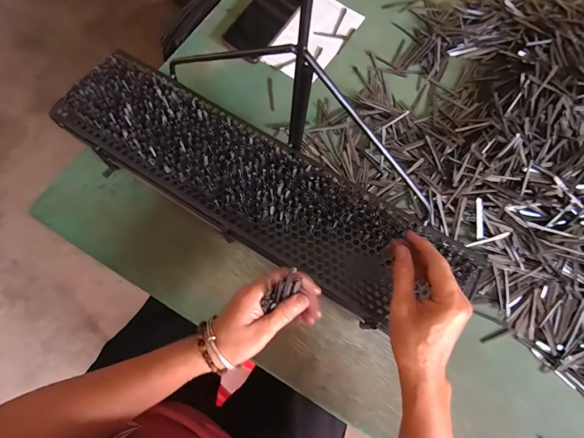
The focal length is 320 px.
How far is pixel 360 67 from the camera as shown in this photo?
58.4 cm

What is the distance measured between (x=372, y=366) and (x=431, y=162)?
0.320m

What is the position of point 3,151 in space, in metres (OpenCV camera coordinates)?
(-1.027, -0.241, 1.140)

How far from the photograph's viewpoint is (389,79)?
22.73 inches

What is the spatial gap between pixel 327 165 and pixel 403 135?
13.7 cm

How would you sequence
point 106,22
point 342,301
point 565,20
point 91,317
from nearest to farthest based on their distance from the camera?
point 342,301 → point 565,20 → point 91,317 → point 106,22

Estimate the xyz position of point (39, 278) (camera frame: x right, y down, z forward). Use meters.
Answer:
(-0.830, 0.197, 1.054)

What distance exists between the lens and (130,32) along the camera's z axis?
152.8 cm

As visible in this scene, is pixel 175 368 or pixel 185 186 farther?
pixel 185 186

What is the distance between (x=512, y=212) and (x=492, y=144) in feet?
0.358

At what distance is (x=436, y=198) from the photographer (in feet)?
1.607

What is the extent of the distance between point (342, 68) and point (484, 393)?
0.549m

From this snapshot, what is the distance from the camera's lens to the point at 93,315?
1045mm

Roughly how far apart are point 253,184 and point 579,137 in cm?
49.4

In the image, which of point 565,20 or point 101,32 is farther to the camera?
point 101,32

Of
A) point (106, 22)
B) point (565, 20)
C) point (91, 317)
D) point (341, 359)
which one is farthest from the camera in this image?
point (106, 22)

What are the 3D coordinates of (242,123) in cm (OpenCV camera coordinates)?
(-7.0, -13.5, 45.5)

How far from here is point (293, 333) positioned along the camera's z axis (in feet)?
1.403

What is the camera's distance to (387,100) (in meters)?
0.559

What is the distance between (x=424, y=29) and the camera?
60.6 cm

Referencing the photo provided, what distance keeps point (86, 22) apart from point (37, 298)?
1.183 meters

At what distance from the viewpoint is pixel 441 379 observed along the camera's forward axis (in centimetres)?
29.7
